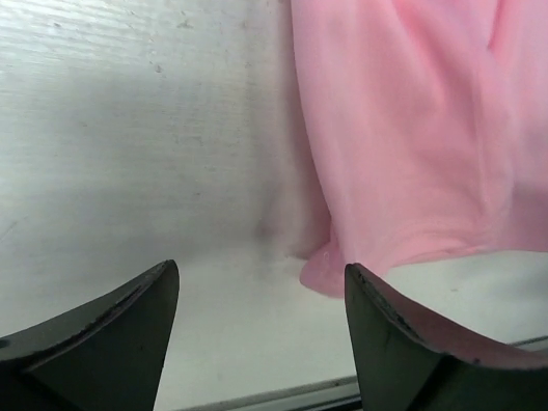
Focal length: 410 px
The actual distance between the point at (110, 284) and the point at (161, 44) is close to 4 inches.
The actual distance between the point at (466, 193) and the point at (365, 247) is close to 3 inches.
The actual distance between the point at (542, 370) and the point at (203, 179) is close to 6 inches.
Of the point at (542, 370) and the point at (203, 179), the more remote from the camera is the point at (203, 179).
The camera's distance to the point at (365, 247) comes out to 9 inches.
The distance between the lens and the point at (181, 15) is 6 inches.
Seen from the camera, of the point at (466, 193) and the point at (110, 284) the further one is the point at (466, 193).
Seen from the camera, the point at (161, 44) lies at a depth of 6 inches.
